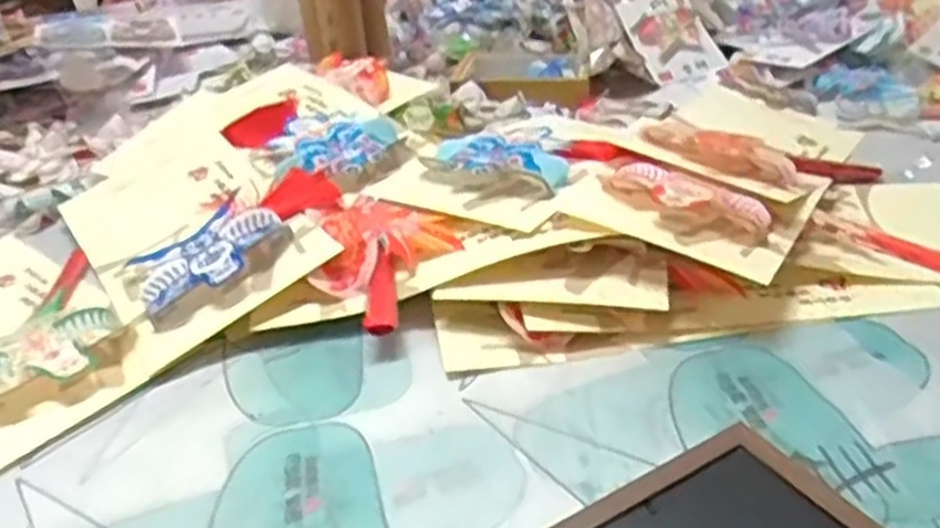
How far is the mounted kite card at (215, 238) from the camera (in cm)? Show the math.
Endpoints: (120, 321), (330, 236)
Real size ≈ 20.6 cm
Size in the image = √((330 − 120)² + (321 − 236)²) = 227 px
Focal length ≈ 840 px
Distance from the camera = focal length × real size / size in the image = 840 × 20.6 / 227 = 76.2 cm
